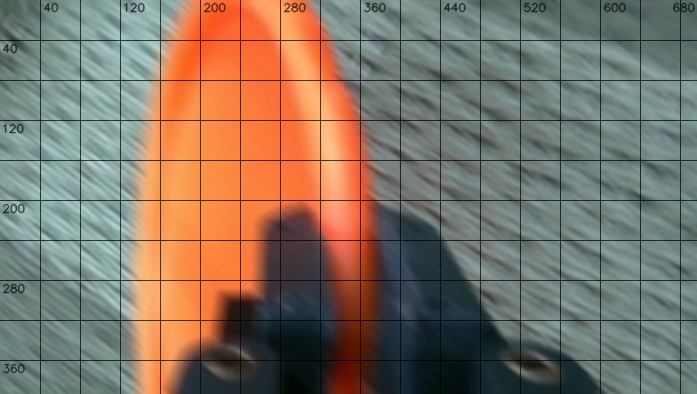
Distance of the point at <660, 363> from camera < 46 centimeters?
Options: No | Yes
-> Yes
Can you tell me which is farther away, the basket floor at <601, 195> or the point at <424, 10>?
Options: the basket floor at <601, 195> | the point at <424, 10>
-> the point at <424, 10>
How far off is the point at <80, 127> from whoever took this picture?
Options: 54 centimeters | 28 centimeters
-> 28 centimeters
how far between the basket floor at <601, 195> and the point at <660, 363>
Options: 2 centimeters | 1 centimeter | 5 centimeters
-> 5 centimeters
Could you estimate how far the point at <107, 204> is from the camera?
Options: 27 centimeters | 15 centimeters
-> 27 centimeters
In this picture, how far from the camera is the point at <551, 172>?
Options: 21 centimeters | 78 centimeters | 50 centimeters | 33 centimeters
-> 21 centimeters
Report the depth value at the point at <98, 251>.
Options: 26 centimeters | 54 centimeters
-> 26 centimeters
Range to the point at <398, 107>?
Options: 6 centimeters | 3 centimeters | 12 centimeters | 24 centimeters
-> 24 centimeters
